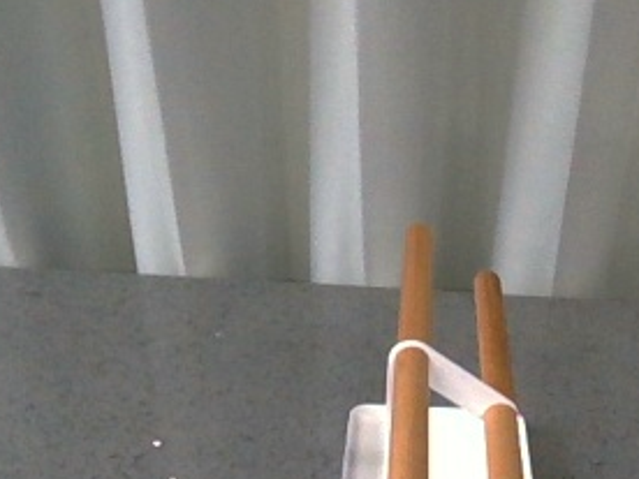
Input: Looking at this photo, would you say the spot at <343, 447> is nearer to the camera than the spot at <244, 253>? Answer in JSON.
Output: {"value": true}
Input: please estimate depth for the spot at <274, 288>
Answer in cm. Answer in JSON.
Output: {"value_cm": 73.3}
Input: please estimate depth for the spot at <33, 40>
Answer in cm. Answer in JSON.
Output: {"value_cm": 71.7}
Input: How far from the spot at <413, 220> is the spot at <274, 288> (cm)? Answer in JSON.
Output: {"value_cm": 12.1}
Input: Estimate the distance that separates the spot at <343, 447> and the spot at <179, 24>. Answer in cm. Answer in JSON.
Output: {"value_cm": 31.2}
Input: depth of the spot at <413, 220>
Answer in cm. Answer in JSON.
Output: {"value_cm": 71.8}
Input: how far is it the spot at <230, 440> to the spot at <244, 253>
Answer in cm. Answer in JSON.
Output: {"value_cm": 23.9}
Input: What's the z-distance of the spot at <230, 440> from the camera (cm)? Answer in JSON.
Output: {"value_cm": 55.3}
